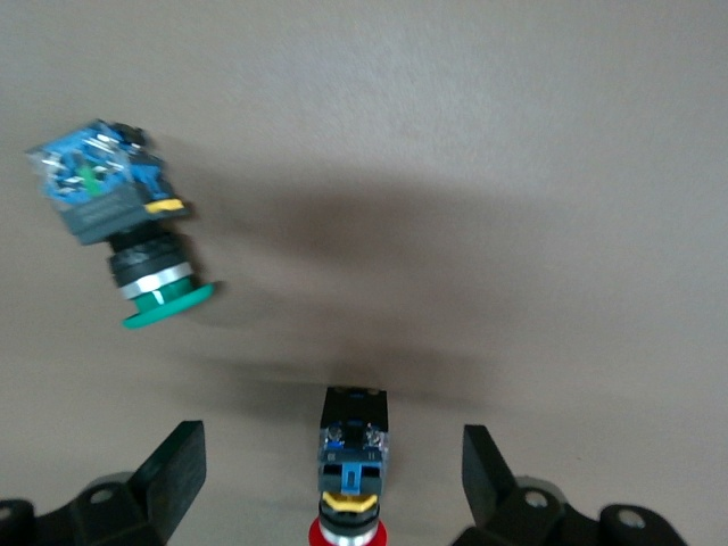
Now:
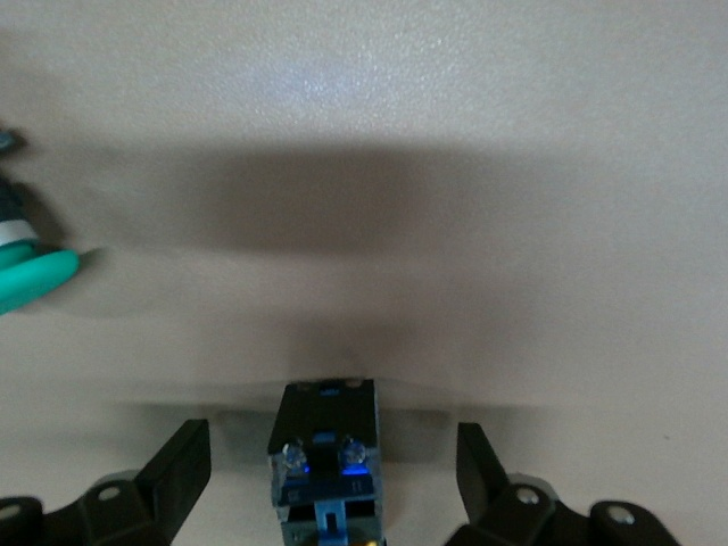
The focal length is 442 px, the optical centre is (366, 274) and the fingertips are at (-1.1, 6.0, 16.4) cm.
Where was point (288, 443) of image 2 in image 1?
[332, 423]
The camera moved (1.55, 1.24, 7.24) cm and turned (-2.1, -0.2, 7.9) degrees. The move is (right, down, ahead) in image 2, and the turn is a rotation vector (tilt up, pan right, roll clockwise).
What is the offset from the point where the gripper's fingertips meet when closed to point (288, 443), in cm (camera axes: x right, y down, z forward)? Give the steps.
Match in image 1: (332, 423)
Lens distortion: small
Without the rotation = (332, 423) rotated by (2.1, 0.2, -7.9) degrees = (353, 408)
Shift in x = 353 − 288 = 65 px
Pixels from centre = 353 − 366 = -13 px
Depth = (focal length × move right − pixels from centre × move ahead) ÷ shift = (442 × 1.55 − (-13) × 7.24) ÷ 65 = (685.1 − (-94.12)) ÷ 65 = 779.22 ÷ 65 = 12.0 cm
Right of the camera = (x − centre x) × depth ÷ focal length = (288 − 366) × 12.0 ÷ 442 = -2.1 cm
Down from the camera = (y − centre y) × depth ÷ focal length = (443 − 274) × 12.0 ÷ 442 = 4.6 cm
Offset = (right, down, depth) − fingertips = (-2.1, 4.6, 12.0) − (-1.1, 6.0, 16.4) = (-1.0, -1.4, -4.4) cm
Between the fingers? no
